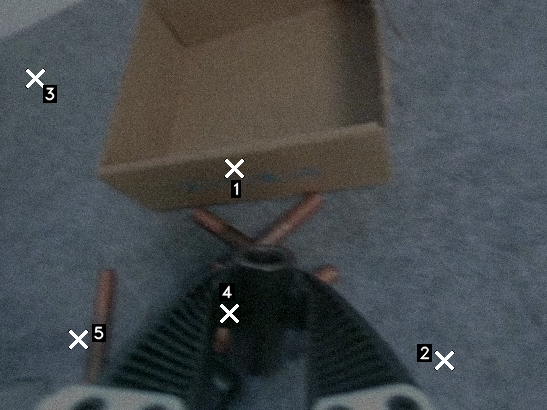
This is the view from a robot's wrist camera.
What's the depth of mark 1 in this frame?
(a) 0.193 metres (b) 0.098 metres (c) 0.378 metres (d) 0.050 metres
a
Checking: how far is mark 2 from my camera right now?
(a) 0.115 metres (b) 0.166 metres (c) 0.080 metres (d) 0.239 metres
b
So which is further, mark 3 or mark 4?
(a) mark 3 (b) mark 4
a
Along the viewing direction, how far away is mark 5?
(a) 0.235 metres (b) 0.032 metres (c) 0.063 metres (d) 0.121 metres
a
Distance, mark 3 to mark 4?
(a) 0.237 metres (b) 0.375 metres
b
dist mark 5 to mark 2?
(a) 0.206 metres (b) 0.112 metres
a
